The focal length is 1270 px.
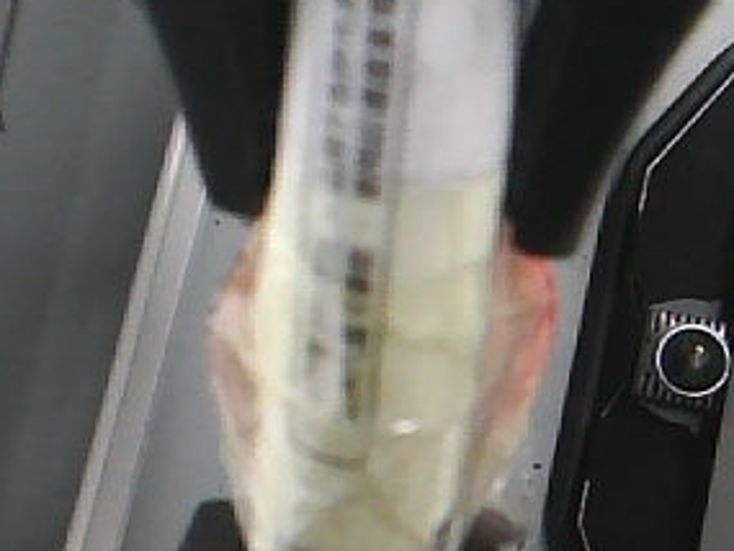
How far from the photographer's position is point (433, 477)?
9.0 centimetres

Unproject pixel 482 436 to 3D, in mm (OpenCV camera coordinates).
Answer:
(9, 12, 95)

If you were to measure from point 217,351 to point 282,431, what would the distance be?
0.011 metres

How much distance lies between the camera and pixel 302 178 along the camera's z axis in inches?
3.10

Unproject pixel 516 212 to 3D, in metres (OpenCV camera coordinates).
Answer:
(0.010, -0.004, 0.084)

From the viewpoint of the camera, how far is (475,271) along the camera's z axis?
3.27 inches

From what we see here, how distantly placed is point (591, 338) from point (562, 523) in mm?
144

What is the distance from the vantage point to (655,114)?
1071mm

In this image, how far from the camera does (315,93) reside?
0.247 feet

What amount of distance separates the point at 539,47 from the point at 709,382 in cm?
81.0

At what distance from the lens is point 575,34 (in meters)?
0.070

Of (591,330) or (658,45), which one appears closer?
(658,45)

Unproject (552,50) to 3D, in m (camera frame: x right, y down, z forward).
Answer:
(0.010, -0.013, 0.071)

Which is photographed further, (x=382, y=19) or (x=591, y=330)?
(x=591, y=330)

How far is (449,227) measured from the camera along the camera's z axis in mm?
80

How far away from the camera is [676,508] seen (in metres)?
0.891

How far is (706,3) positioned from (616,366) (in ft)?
2.895

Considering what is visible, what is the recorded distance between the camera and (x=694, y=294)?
0.903 metres

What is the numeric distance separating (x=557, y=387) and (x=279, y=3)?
1006 millimetres
